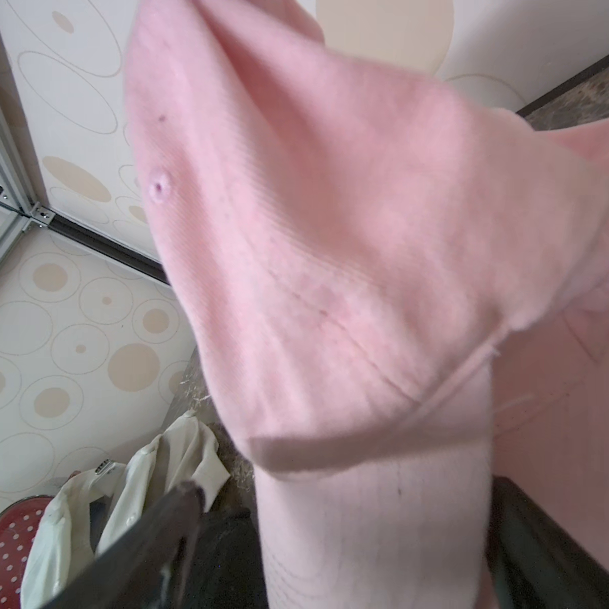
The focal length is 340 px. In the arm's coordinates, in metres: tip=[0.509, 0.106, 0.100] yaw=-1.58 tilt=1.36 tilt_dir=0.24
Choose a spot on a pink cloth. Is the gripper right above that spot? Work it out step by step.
Pink cloth: at (376, 227)
Spot straight below the gripper: (344, 496)
Gap right in the image: about 0.053 m
Gap up in the image: about 0.027 m
Image right, in the arm's axes = (cos(yaw), sin(yaw)) = (cos(-1.58), sin(-1.58)) = (-0.009, -1.000)
Image up, in the arm's axes = (-sin(yaw), cos(yaw)) = (1.000, -0.009)
Move = gap right * image right + gap up * image up = 0.053 * (-0.009, -1.000) + 0.027 * (1.000, -0.009) = (0.027, -0.053) m
Target = tip + move = (0.509, 0.106) + (0.027, -0.053) = (0.536, 0.053) m
Distance to move = sqrt(0.027^2 + (-0.053)^2) = 0.059 m
Lined up (within 0.02 m)? 0.059 >= 0.02, so no
